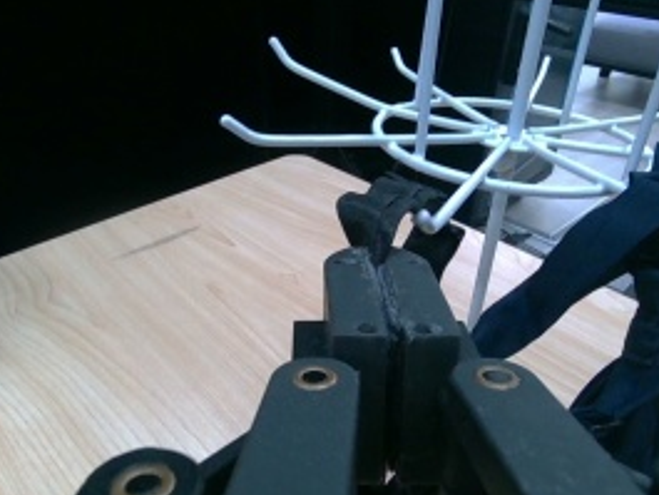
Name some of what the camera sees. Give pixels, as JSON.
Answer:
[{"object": "black strap", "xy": [389, 217]}]

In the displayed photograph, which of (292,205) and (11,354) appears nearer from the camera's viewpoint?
(11,354)

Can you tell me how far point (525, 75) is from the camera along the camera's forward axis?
19.1 cm

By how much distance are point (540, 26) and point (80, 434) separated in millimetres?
326

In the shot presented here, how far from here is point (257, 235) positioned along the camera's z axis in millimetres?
523

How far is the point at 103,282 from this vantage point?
457mm

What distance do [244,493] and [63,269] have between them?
475 mm

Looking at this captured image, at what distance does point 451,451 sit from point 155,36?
97.5cm

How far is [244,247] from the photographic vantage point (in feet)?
1.658

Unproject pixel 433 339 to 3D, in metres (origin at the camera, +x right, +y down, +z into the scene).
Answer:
(0.016, 0.014, 0.080)

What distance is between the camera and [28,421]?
0.333 metres

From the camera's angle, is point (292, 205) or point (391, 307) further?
point (292, 205)

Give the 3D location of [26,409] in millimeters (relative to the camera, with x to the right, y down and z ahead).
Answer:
(-195, 104, 341)

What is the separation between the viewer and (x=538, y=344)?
0.400 meters

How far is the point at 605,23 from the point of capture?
2734 millimetres

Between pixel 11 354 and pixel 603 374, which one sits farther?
pixel 11 354

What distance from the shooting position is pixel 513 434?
0.061 m

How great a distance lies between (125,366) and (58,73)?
0.613m
